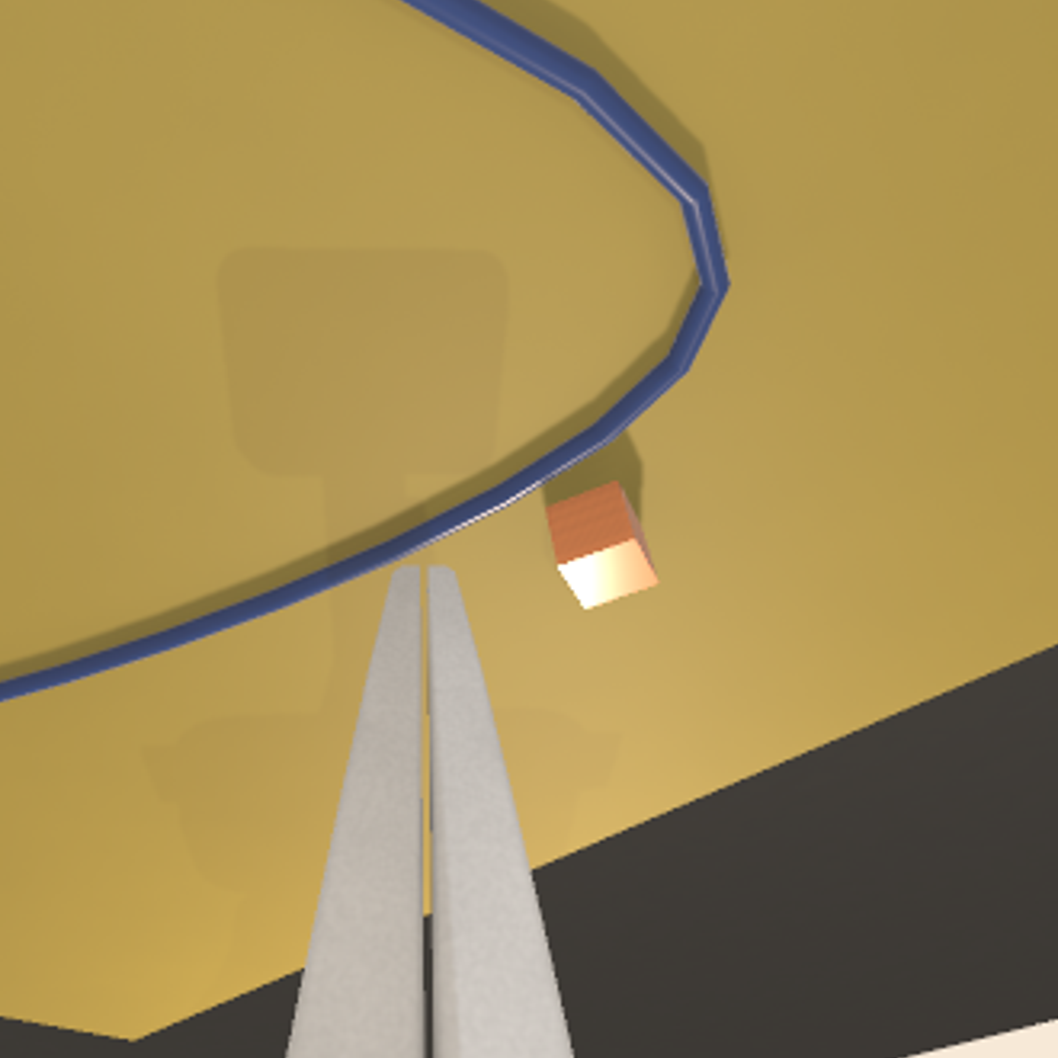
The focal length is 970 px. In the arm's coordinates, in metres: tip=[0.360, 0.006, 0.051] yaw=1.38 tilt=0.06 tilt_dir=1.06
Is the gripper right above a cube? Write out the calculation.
Cube: pixel (601, 546)
Going straight down, the gripper lands at: (395, 261)
Gap right in the image ≈ 0.043 m
Gap up in the image ≈ -0.063 m
Image right, in the arm's axes = (cos(yaw), sin(yaw)) = (cos(1.38), sin(1.38)) = (0.190, 0.982)
Image up, in the arm's axes = (-sin(yaw), cos(yaw)) = (-0.982, 0.190)
Move = gap right × image right + gap up × image up = 0.043 × (0.190, 0.982) + (-0.063) × (-0.982, 0.190) = (0.070, 0.030) m
New position = tip + move = (0.360, 0.006) + (0.070, 0.030) = (0.430, 0.036) m
Length of the move = √(0.070² + 0.030²) = 0.076 m
Lined up (within 0.02 m)? 0.076 ≥ 0.02, so no
